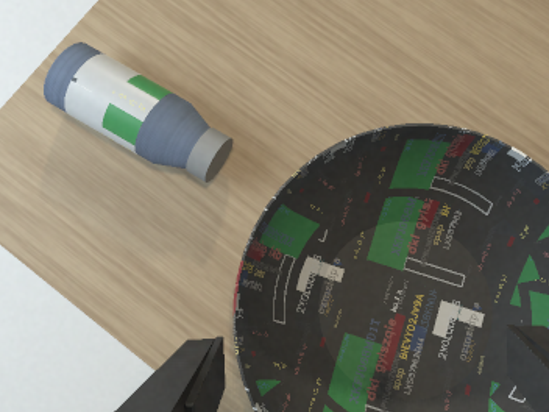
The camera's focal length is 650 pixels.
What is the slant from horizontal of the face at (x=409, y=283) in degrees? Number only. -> 0
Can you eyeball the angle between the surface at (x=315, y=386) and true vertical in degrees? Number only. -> 42
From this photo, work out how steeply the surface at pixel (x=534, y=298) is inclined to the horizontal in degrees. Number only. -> 50
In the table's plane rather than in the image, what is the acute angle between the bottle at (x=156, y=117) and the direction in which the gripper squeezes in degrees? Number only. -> 32
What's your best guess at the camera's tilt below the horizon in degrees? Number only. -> 81
